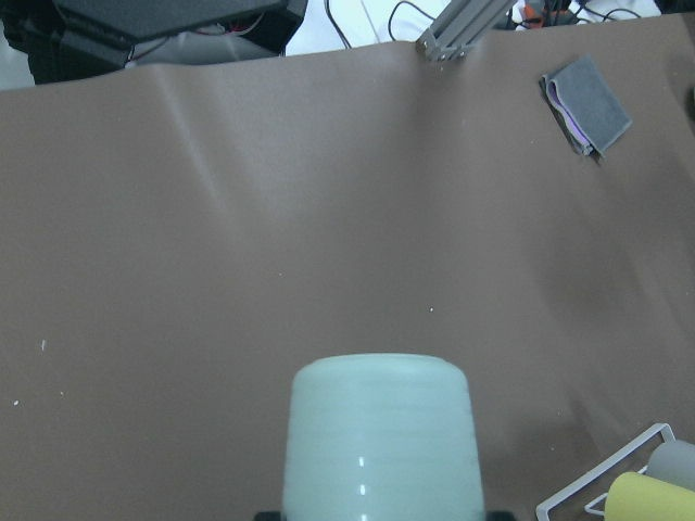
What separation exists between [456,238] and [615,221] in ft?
0.903

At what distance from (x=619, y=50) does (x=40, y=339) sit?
0.877 m

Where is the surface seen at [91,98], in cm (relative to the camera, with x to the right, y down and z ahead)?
(-21.6, -13.9, 42.4)

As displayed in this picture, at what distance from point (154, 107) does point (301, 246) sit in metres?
0.178

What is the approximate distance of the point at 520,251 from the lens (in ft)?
1.944

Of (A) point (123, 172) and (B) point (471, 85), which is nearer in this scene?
(A) point (123, 172)

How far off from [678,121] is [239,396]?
2.709 ft

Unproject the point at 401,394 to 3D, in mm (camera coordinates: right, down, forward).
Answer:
(15, 36, 139)

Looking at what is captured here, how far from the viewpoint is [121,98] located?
43.5 cm

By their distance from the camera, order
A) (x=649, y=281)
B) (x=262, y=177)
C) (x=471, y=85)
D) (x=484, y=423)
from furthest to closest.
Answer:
(x=649, y=281)
(x=471, y=85)
(x=484, y=423)
(x=262, y=177)

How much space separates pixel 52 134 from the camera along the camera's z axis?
40.5cm

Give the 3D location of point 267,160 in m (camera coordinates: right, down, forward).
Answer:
(-0.077, -0.099, 0.482)

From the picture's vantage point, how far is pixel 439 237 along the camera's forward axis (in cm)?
54.7

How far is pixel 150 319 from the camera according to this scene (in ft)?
1.314

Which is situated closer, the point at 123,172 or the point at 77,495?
the point at 77,495

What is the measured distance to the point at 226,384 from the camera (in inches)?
16.23

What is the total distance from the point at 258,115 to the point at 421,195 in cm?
19.1

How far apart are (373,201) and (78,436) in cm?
33.0

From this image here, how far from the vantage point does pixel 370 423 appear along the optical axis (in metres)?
0.135

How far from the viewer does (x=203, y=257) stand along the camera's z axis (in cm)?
43.2

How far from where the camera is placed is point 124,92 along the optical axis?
17.23 inches

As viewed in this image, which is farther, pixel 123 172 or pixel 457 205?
pixel 457 205

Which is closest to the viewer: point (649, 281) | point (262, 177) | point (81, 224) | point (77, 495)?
point (77, 495)
